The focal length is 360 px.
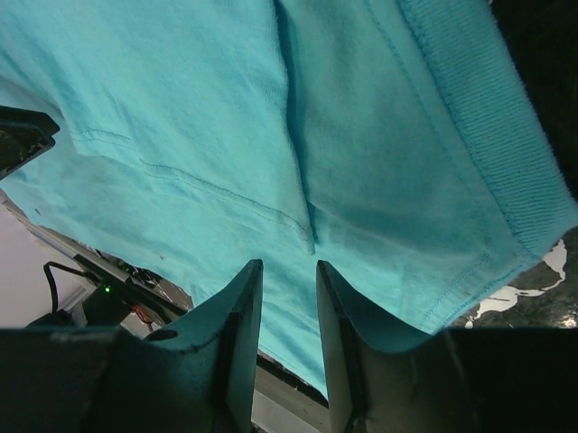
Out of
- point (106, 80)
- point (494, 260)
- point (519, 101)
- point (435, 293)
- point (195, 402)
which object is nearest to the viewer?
point (195, 402)

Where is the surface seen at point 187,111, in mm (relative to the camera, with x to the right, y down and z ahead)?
(-43, -44, 143)

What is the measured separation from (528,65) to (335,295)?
2.83 inches

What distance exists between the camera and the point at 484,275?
4.50 inches

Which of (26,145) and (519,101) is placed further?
(26,145)

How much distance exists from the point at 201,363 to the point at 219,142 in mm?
112

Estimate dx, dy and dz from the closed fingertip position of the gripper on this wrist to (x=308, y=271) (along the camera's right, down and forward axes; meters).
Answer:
(0.010, 0.008, 0.037)

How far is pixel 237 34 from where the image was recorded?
0.103 metres

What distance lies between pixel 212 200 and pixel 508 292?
138 mm

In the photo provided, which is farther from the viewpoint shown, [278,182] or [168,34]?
[278,182]

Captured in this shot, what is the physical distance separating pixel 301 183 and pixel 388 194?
35 millimetres

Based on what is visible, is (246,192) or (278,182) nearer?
(278,182)

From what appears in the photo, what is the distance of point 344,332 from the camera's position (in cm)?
7.5

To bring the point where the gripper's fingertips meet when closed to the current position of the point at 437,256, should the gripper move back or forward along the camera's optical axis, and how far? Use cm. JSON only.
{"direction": "back", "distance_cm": 2.3}

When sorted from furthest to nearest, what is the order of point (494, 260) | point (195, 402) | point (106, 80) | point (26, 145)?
point (26, 145) → point (106, 80) → point (494, 260) → point (195, 402)

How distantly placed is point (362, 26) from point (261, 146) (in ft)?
0.194

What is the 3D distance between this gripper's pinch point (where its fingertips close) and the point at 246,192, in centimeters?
4.1

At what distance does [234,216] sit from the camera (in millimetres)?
185

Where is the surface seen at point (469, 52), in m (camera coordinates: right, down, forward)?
(0.040, -0.038, 0.079)

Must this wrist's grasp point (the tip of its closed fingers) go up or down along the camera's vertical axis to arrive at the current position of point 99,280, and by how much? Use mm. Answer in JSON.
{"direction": "down", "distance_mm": 76}

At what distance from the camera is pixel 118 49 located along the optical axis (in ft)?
0.456

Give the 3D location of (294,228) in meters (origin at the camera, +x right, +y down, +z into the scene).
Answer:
(0.001, 0.004, 0.161)

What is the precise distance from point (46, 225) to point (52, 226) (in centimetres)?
3.1

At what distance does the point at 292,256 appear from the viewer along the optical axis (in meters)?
0.184

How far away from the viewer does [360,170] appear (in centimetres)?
12.3

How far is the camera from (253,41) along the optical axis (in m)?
0.102

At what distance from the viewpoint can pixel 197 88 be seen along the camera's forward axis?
0.427 feet
